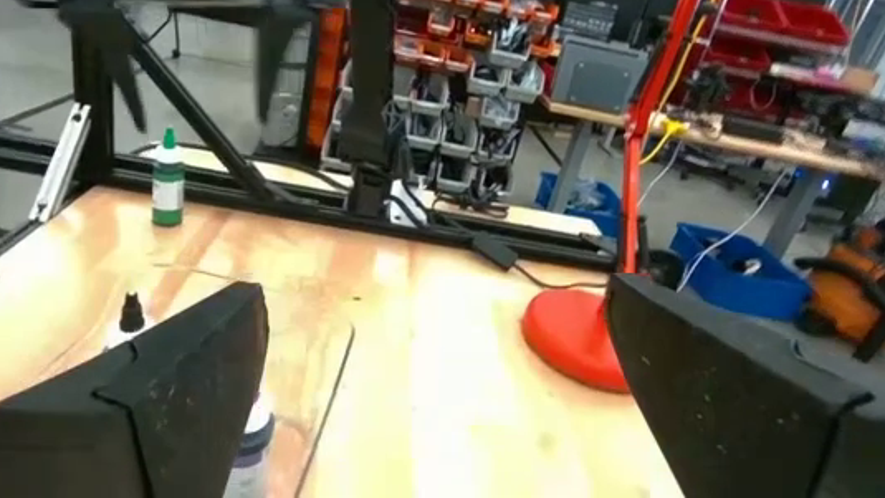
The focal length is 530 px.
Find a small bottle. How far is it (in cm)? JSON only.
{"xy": [166, 158], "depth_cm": 60.8}
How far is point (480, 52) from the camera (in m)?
2.108
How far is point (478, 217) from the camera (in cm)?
77.0
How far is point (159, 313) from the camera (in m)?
0.487
